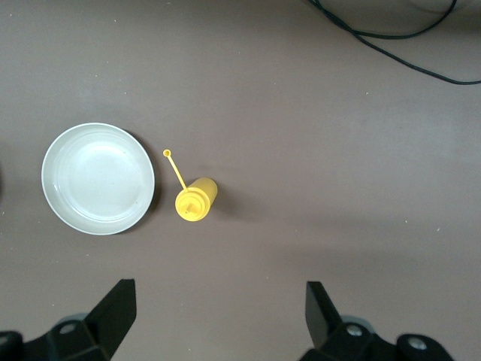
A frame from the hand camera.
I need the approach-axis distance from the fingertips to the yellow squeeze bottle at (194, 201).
Approx. 23.1 centimeters.
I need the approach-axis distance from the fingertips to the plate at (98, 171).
Approx. 36.8 centimeters.
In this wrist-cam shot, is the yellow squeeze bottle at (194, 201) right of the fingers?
No
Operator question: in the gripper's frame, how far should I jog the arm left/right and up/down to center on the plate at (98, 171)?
Move the gripper 24.7 centimeters left and 3.7 centimeters up.
